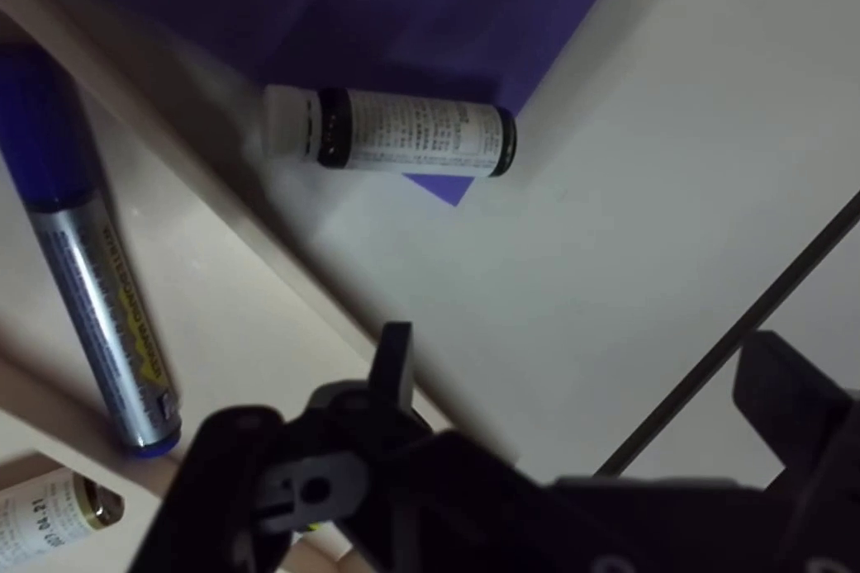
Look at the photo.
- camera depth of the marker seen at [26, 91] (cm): 14.6
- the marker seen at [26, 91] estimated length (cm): 12.7
